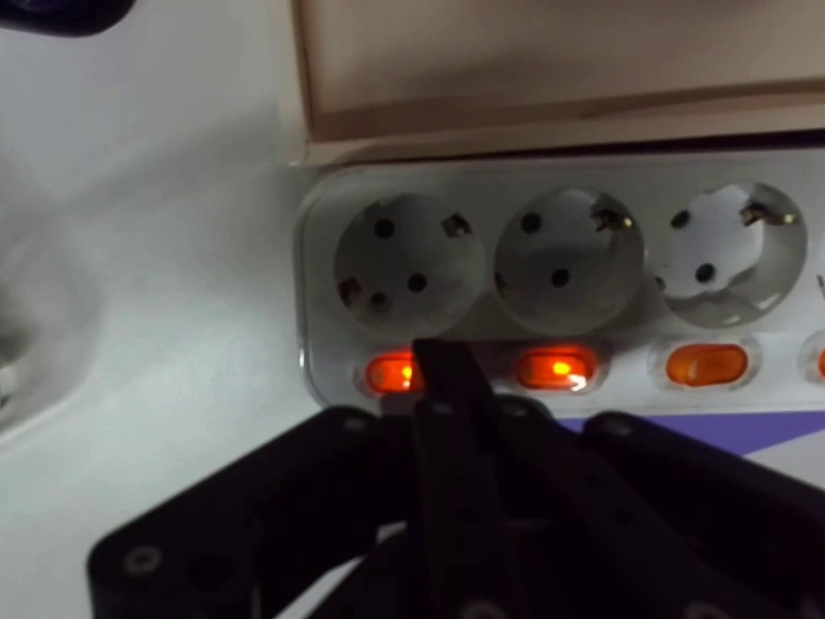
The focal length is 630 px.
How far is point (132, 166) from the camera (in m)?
0.20
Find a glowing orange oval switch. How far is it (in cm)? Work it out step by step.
Position in the image: (388, 372)
Opposite edges: (386, 352), (396, 394)
Span in pixels = √((396 - 386)² + (394 - 352)²) = 43 px
Actual span ≈ 1.2 cm
Depth = focal length · actual span / span in pixels = 630 · 1.2 / 43 = 17.6 cm
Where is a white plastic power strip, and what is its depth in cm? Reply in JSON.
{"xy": [649, 323], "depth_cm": 16.9}
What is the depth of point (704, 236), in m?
0.18
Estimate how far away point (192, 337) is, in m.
0.22
